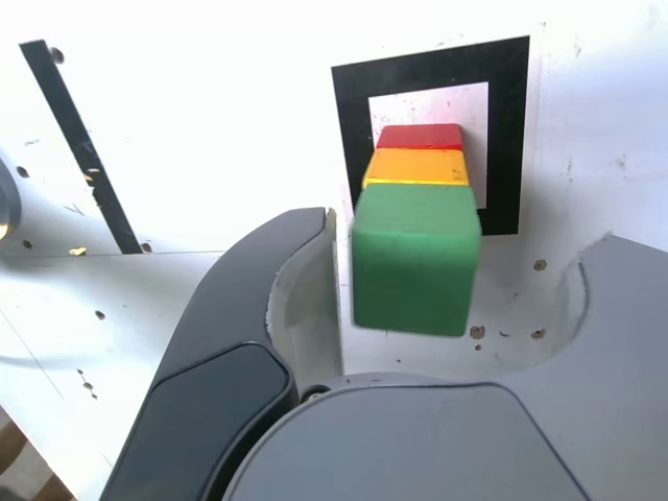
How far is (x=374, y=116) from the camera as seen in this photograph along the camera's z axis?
0.740 feet

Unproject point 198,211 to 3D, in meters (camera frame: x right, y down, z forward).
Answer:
(-0.092, -0.028, 0.284)

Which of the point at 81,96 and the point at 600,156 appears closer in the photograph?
the point at 600,156

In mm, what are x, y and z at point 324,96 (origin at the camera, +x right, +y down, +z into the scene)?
(-4, -86, 226)

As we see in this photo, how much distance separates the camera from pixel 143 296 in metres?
0.339

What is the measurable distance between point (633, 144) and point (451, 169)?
4.53 inches

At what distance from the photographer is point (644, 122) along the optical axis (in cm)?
20.0

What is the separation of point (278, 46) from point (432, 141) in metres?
0.099

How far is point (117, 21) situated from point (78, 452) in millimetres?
523

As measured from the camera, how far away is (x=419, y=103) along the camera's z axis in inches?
8.56

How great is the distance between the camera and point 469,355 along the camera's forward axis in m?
0.298

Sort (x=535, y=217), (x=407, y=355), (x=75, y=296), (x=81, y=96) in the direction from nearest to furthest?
1. (x=535, y=217)
2. (x=81, y=96)
3. (x=407, y=355)
4. (x=75, y=296)

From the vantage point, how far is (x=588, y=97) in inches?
7.85

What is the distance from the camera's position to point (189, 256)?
30.6 cm

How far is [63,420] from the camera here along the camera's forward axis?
47.9 centimetres

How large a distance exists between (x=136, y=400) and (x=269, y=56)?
372 mm

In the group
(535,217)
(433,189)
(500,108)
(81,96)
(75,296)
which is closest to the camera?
(433,189)

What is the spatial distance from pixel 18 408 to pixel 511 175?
593 millimetres

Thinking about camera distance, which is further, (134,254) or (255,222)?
(134,254)

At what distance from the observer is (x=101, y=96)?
0.834 ft

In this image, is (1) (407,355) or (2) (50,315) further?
(2) (50,315)

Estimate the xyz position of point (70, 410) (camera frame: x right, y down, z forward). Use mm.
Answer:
(-300, 184, 464)

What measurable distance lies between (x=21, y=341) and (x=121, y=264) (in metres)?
0.190
